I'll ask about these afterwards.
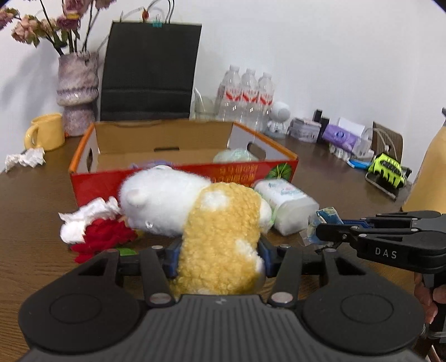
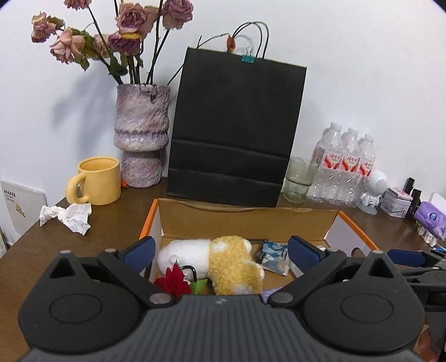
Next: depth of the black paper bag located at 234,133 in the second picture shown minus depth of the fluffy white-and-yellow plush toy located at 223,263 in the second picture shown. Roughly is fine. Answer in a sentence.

The black paper bag located at 234,133 in the second picture shown is farther by 200mm.

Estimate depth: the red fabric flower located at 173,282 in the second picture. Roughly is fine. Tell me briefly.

Looks like 187mm.

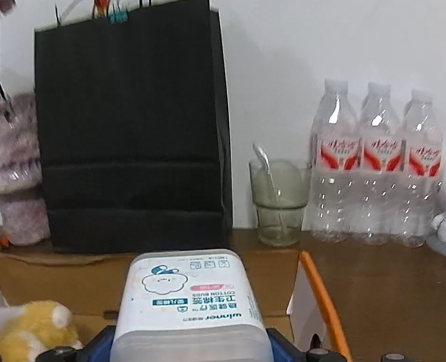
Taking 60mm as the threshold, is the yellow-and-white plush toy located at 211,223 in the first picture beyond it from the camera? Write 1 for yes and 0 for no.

1

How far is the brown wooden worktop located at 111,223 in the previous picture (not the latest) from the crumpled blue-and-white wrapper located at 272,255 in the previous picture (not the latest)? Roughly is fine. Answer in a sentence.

It comes to 284mm.

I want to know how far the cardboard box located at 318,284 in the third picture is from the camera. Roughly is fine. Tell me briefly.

247mm from the camera.

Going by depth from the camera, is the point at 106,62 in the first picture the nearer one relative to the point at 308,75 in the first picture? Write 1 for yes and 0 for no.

1

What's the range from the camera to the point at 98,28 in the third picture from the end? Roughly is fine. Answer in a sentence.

It's 423mm away.

